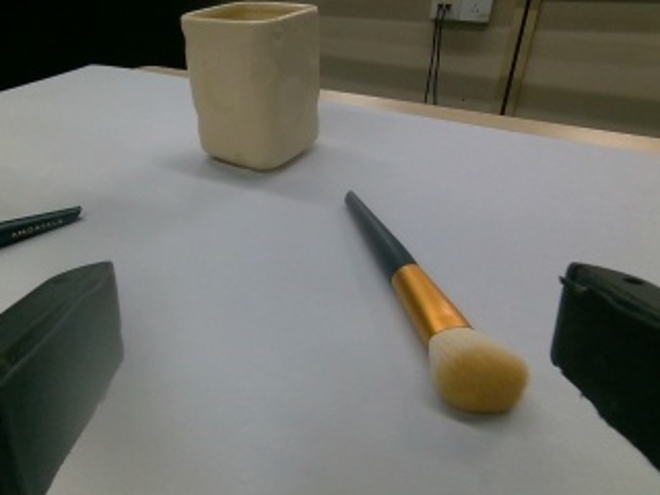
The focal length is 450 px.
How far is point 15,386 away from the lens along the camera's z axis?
5.2cm

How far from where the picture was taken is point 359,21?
4.822 feet

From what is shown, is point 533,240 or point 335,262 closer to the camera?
point 335,262

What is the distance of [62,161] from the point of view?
0.366m

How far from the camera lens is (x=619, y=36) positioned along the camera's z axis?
4.053ft

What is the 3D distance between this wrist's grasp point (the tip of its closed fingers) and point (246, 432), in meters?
0.091

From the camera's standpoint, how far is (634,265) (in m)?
0.257

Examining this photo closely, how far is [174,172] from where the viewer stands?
34.9 centimetres

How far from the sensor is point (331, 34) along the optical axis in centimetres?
153.0

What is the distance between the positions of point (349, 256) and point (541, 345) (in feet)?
0.346

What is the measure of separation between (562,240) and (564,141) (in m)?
0.161

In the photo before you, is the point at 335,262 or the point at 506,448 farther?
the point at 335,262

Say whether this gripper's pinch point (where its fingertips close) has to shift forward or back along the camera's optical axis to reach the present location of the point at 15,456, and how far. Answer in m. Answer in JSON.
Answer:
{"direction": "back", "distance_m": 0.060}

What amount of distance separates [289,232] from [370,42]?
4.572ft

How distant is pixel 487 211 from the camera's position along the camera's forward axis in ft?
0.991

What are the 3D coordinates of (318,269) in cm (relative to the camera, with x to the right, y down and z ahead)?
(-0.7, 1.2, 25.0)

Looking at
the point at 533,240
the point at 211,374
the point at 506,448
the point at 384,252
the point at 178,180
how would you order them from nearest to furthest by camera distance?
the point at 506,448 → the point at 211,374 → the point at 384,252 → the point at 533,240 → the point at 178,180

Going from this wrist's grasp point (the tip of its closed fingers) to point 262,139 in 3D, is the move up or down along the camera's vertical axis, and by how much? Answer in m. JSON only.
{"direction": "up", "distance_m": 0.086}

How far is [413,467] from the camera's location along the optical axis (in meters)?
0.160

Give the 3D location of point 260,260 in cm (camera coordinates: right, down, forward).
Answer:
(-4.0, 0.8, 25.5)

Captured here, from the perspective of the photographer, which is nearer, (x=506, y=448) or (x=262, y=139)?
(x=506, y=448)

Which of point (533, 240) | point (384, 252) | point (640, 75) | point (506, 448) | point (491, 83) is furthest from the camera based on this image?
point (491, 83)

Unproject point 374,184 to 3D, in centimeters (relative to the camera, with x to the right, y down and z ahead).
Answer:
(3.2, -4.6, 33.2)

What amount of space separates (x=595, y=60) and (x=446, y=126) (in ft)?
3.717

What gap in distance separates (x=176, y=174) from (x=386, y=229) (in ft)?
0.599

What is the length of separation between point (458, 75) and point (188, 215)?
4.454 feet

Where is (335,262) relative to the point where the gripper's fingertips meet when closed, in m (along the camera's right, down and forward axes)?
(0.003, 0.002, 0.142)
